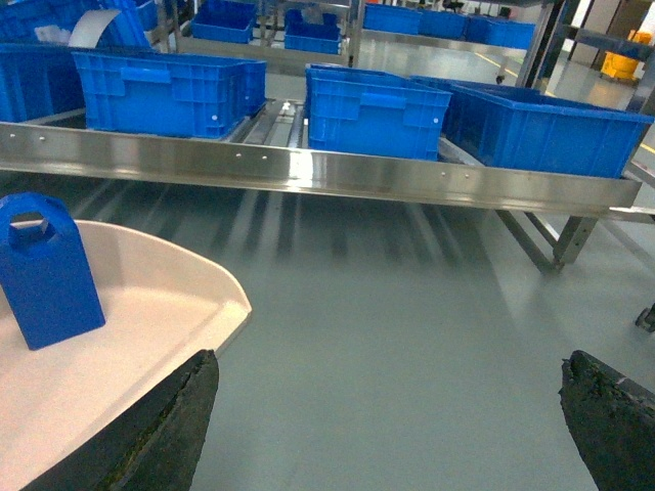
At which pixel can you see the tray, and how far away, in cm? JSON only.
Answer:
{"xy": [133, 317], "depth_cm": 28.5}

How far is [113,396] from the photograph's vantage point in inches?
9.24

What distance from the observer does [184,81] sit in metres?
0.924

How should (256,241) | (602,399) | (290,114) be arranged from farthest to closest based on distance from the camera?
(290,114) > (256,241) > (602,399)

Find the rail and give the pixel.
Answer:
(306,169)

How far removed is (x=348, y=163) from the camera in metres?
0.952

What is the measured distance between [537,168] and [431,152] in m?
0.286

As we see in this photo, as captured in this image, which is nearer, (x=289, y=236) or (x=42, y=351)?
(x=42, y=351)

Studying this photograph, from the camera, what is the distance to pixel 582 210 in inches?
41.30

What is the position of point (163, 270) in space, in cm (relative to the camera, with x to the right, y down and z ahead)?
(-12.6, 1.3, 29.9)

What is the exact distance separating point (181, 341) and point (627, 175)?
3.694ft

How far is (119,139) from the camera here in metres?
0.881

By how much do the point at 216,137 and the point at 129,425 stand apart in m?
1.019

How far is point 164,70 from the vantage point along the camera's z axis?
90.7 cm

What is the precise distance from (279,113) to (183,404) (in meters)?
1.528

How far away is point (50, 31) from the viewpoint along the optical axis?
124.7 cm

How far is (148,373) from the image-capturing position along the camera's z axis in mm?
248

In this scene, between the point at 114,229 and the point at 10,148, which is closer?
the point at 114,229

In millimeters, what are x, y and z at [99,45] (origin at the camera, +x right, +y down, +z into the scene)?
(-749, -661, 1288)
